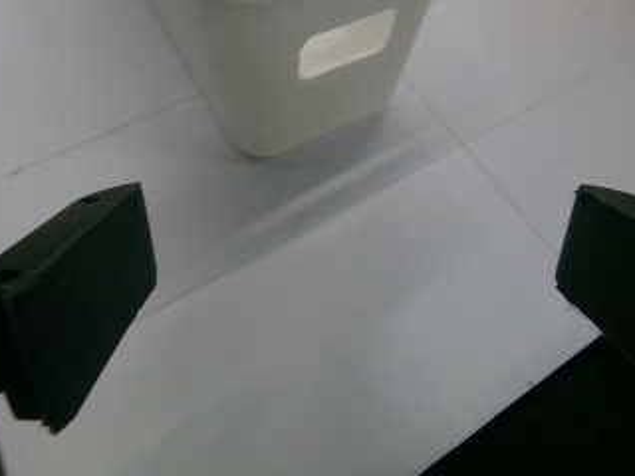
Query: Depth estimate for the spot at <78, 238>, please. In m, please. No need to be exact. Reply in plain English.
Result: From the viewpoint of this photo, the spot at <78, 238> is 0.07 meters away.
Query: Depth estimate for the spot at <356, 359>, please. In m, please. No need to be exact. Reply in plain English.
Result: From the viewpoint of this photo, the spot at <356, 359> is 0.17 meters away.
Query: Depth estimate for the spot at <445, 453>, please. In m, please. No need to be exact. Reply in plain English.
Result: From the viewpoint of this photo, the spot at <445, 453> is 0.16 meters away.
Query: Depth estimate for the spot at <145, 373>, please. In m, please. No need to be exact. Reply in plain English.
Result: From the viewpoint of this photo, the spot at <145, 373> is 0.17 meters away.
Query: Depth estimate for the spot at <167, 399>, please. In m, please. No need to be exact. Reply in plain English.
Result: From the viewpoint of this photo, the spot at <167, 399> is 0.16 meters away.
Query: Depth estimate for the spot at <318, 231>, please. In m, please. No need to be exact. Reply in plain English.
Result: From the viewpoint of this photo, the spot at <318, 231> is 0.19 meters away.
